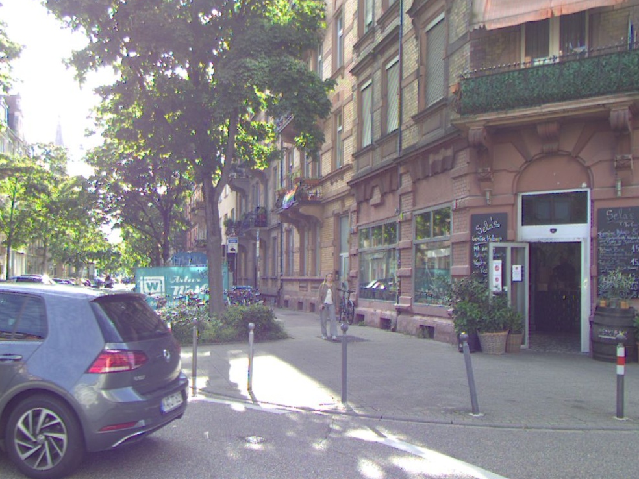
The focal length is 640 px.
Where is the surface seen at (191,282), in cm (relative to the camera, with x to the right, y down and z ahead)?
(-472, 149, 2320)

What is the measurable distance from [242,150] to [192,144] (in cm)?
151

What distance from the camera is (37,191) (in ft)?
118

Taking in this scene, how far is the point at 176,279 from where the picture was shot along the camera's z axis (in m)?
23.1

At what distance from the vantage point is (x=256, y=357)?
11.7 meters

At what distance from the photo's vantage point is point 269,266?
33958 millimetres

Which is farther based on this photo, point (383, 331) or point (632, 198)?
point (383, 331)

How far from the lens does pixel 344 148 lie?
73.5ft

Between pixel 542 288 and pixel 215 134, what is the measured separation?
9.33 m

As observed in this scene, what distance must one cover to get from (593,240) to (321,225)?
12.9 metres

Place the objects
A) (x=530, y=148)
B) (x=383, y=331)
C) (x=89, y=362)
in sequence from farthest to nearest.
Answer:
1. (x=383, y=331)
2. (x=530, y=148)
3. (x=89, y=362)

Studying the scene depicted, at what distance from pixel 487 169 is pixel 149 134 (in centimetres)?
806

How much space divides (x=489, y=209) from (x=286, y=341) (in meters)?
5.02

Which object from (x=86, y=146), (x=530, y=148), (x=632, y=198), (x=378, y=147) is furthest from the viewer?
(x=86, y=146)

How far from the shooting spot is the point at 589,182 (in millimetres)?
13247

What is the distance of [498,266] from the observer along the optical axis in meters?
13.8

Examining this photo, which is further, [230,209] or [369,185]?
[230,209]

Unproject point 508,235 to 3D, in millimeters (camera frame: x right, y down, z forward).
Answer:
(3751, -51, 13882)

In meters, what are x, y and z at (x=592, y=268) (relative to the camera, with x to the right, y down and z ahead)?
(5.05, 0.56, 13.08)

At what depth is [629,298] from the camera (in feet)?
42.0

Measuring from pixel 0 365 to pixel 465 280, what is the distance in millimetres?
10622

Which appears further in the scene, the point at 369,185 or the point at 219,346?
the point at 369,185

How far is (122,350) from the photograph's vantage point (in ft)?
14.6
